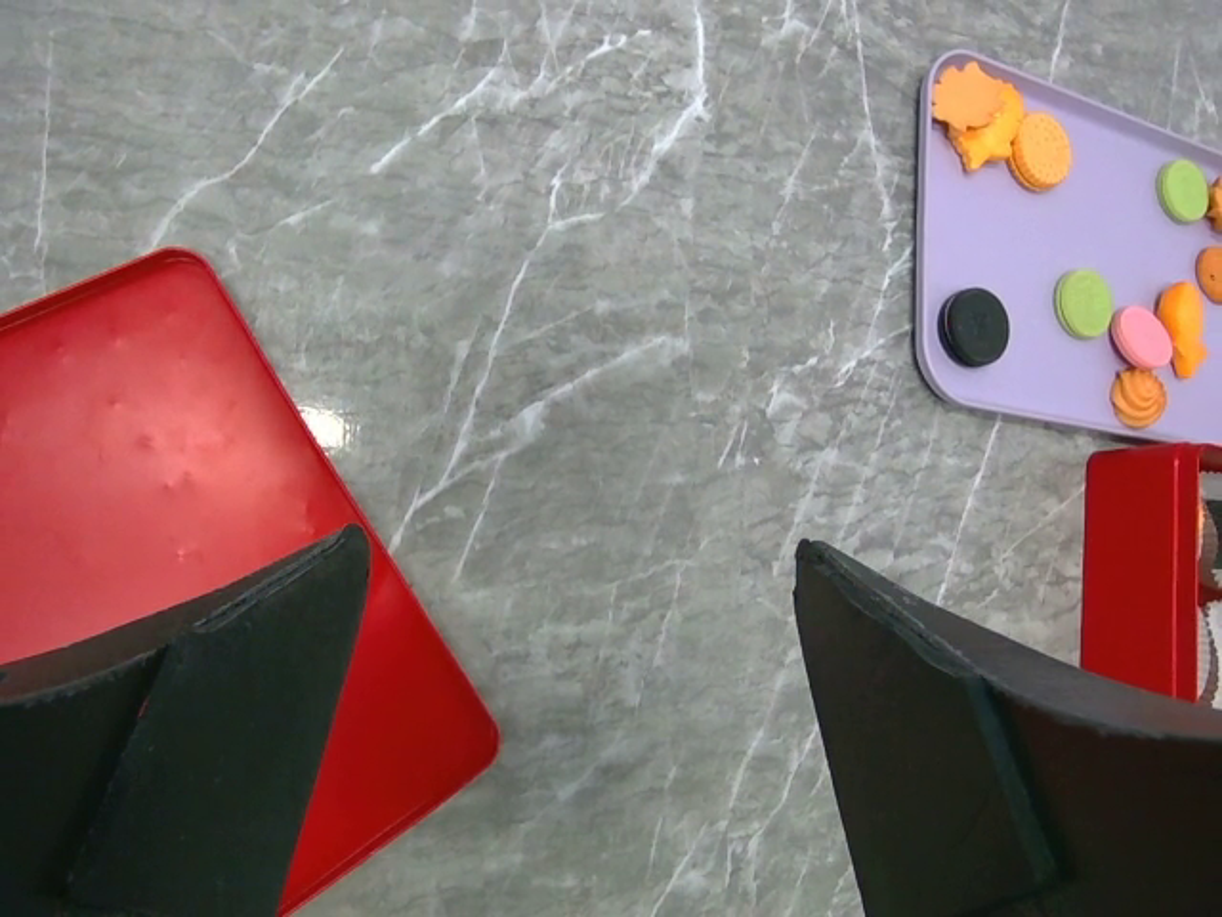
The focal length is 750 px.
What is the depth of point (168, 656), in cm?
8.5
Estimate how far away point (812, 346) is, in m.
0.406
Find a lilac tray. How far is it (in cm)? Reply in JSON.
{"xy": [990, 234], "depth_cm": 45.7}
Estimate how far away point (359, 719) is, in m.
0.307
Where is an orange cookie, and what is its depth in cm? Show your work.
Position in the image: (1041, 151)
Endpoints: (1040, 113), (1040, 190)
Size in pixels = 190 - 113 = 77 px
Actual size: about 4.9 cm
Distance = focal length * actual size / size in pixels = 750 * 4.9 / 77 = 47.7 cm
